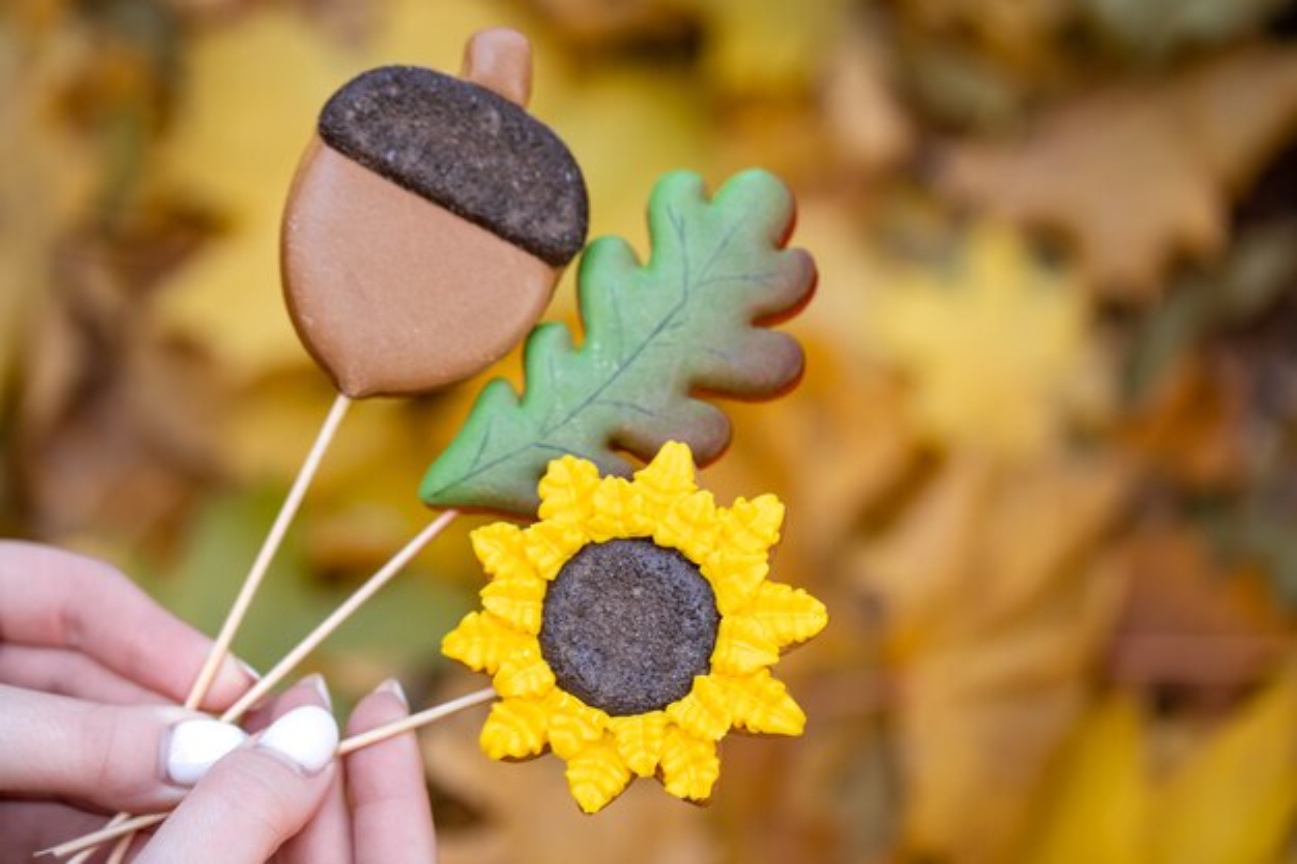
> How far does the wooden stick located at <340, 751> lie from the point of view of this shot?
1. 260 cm
2. 35 cm
3. 69 cm
4. 134 cm
2
> distance from the wooden stick located at <340, 751> to the gingerbread cookie located at <427, 224>?
1. 4 cm
2. 8 cm
3. 2 cm
4. 17 cm
2
> depth of the gingerbread cookie located at <427, 224>
1. 36 cm
2. 77 cm
1
> How far is the spot at pixel <693, 606> located from the spot at pixel <552, 336>?
1. 8 cm
2. 5 cm
3. 3 cm
4. 12 cm
2
> Distance from the spot at pixel <682, 626> to the green leaf cookie located at <645, 349>?
1. 7 cm
2. 5 cm
2
> Estimate the camera's range to the green leaf cookie located at <645, 349>.
1. 17 cm
2. 158 cm
3. 36 cm
4. 76 cm
3
